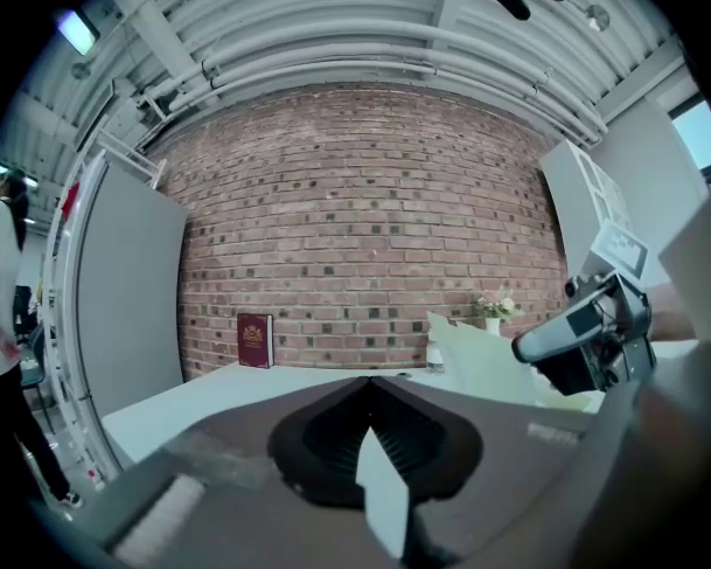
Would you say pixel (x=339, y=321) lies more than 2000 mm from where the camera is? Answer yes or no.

no

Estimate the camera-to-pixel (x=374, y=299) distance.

695 mm

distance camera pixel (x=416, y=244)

706 mm

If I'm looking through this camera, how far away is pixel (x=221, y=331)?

710 mm

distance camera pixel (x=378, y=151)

750 mm

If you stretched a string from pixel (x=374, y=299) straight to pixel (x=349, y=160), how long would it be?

671 mm

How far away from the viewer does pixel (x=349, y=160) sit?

751 mm

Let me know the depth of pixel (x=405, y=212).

719 mm

